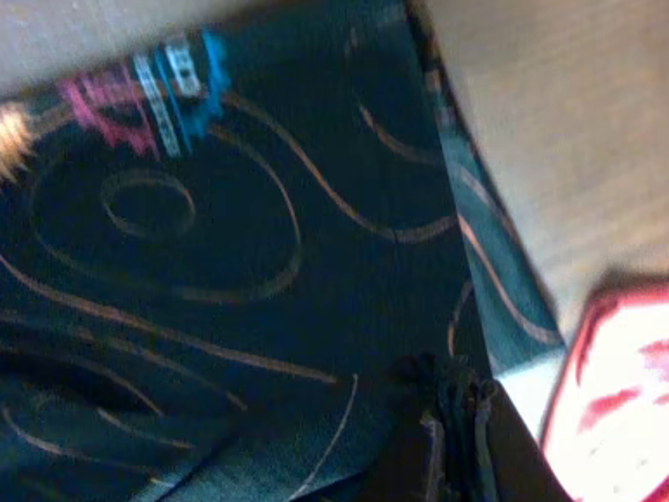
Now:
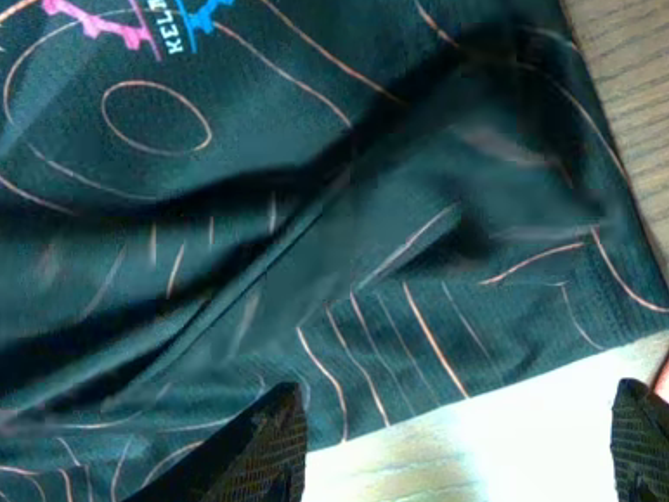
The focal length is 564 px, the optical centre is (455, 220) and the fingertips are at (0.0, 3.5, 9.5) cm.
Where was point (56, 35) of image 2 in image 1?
[83, 144]
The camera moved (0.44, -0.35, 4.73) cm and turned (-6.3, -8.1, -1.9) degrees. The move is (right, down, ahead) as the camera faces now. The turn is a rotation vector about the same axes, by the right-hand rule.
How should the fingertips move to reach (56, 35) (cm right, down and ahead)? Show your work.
In image 1: (83, 144)
Lens distortion: small
With the camera's turn undone = (83, 144) rotated by (6.3, 8.1, 1.9) degrees = (185, 78)
Parallax in x = 185 - 56 = 129 px
Pixels from centre = 185 - 455 = -270 px
Depth = (focal length * move right - pixels from centre * move ahead) / parallax = (564 * 0.44 - (-270) * 4.73) / 129 = (248.16 - (-1277.1)) / 129 = 1525.26 / 129 = 11.8 cm
Right of the camera = (x - centre x) * depth / focal length = (56 - 455) * 11.8 / 564 = -8.3 cm
Down from the camera = (y - centre y) * depth / focal length = (35 - 220) * 11.8 / 564 = -3.9 cm
From the fingertips = (right, down, depth) - fingertips = (-8.3, -3.9, 11.8) - (0.0, 3.5, 9.5) = (-8.3, -7.4, 2.3) cm
Would closing now pinch that exact spot? no
